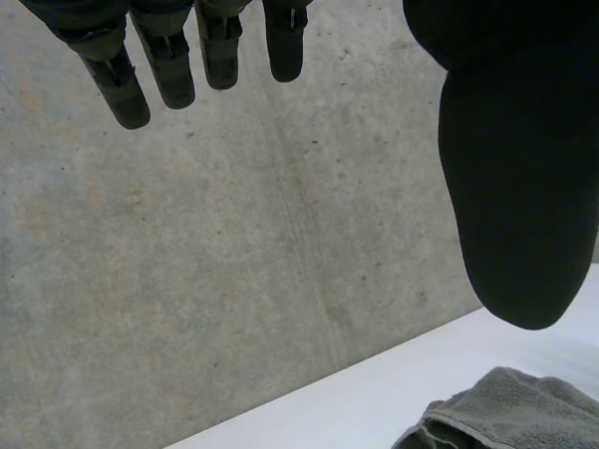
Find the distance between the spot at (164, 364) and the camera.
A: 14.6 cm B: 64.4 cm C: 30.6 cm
B
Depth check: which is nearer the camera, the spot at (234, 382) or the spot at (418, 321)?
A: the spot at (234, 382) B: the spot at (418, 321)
A
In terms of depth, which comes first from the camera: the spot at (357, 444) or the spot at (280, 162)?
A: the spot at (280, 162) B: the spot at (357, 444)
B
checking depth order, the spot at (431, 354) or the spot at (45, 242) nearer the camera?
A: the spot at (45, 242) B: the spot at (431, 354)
A
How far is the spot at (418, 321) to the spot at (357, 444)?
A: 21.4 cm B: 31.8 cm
B
